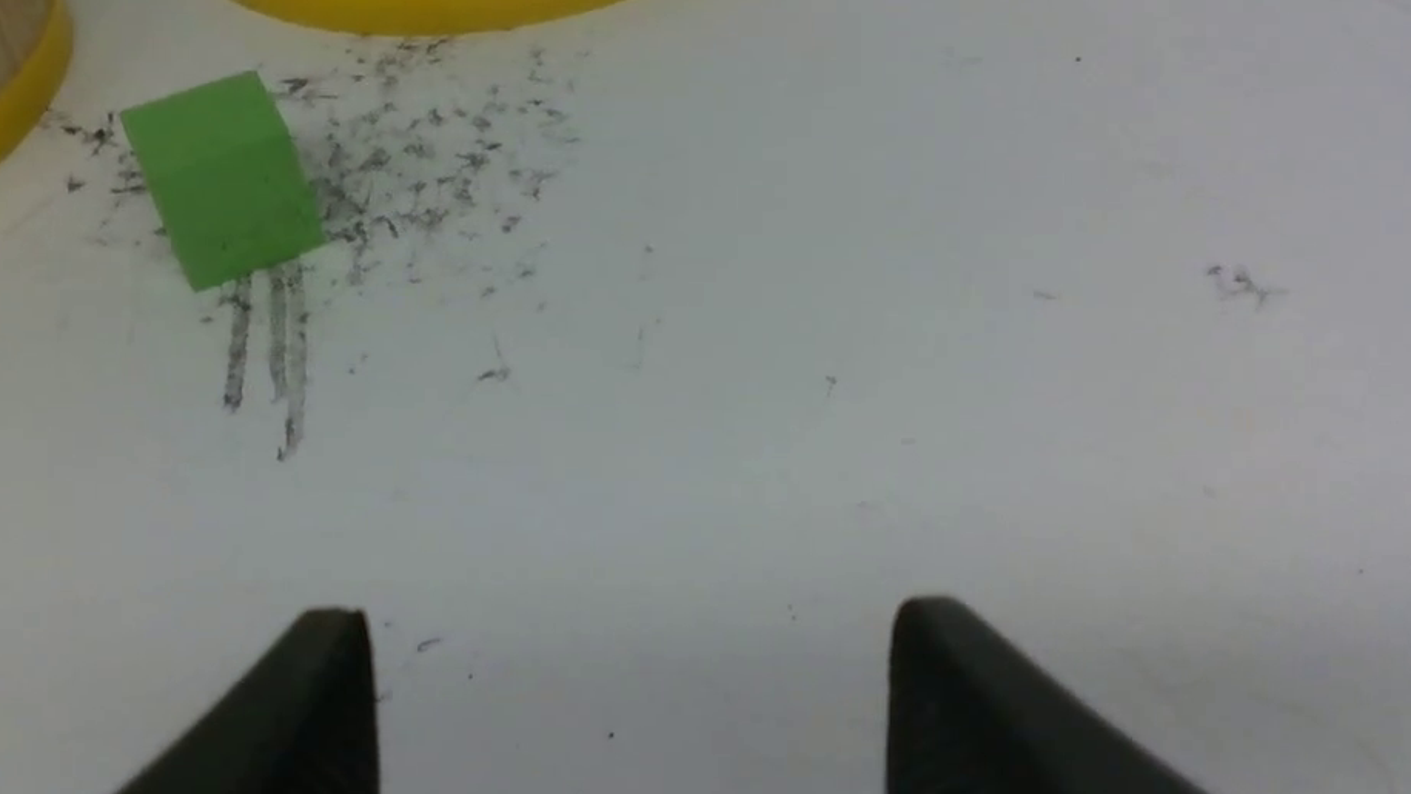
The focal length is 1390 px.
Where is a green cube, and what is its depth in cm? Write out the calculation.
Pixel: (208, 133)
Edge pixels: (191, 90), (259, 269)
Size in the image = sqrt((259 - 191)^2 + (269 - 90)^2) = 191 px
True size ≈ 4.6 cm
Distance from the camera = focal length * true size / size in the image = 1390 * 4.6 / 191 = 33.5 cm
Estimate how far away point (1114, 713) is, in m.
0.233
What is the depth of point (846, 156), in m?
0.351
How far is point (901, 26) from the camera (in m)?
0.391
